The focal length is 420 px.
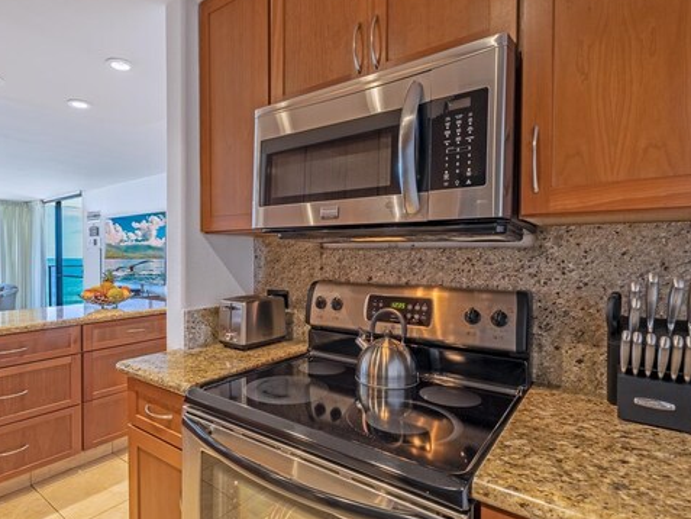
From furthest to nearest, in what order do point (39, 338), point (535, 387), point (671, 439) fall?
point (39, 338) → point (535, 387) → point (671, 439)

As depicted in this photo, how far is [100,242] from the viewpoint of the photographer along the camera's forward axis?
592 centimetres

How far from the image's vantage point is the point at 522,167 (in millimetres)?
1023

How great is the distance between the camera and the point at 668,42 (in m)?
0.88

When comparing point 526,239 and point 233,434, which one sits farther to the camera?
point 526,239

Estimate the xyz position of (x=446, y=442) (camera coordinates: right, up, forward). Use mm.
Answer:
(202, -372, 876)

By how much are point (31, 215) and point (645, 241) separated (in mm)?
8652

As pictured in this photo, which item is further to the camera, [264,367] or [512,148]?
[264,367]

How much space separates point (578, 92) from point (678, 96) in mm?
168

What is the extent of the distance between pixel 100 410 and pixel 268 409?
206 cm

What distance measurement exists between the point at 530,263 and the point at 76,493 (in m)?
2.53

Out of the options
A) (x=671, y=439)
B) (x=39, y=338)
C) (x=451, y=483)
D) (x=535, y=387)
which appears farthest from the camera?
(x=39, y=338)

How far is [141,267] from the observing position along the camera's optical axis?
17.9 feet

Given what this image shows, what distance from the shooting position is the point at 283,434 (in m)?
0.94

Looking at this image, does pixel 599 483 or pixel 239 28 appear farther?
pixel 239 28

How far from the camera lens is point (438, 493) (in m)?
0.74

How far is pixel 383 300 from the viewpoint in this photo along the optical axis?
1.44 m

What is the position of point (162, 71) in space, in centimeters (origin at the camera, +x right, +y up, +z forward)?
(-98, 100, 218)

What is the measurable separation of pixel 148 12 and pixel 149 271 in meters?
4.36

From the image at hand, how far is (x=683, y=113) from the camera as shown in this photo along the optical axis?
0.87 meters

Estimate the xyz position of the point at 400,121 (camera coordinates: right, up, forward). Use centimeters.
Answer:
(14, 35, 110)

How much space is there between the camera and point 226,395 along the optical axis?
1.12m

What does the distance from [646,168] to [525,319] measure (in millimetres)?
473
